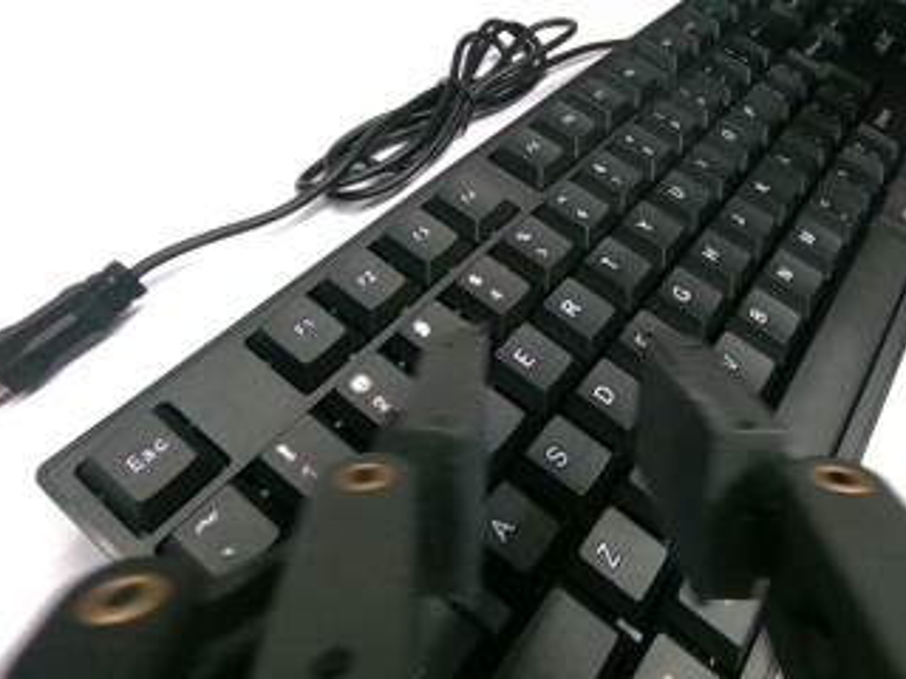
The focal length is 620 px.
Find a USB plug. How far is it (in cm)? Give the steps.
Position in the image: (49, 338)
Edges: (20, 321), (53, 370)
Apparent span = sqrt((53 - 20)**2 + (370 - 321)**2) = 59 px
Real span ~ 1.3 cm
Distance = focal length * real span / apparent span = 620 * 1.3 / 59 = 13.7 cm
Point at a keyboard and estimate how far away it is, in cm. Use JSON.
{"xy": [714, 196], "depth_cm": 18.2}
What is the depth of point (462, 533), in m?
0.077
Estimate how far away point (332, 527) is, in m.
0.061
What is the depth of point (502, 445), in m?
0.124
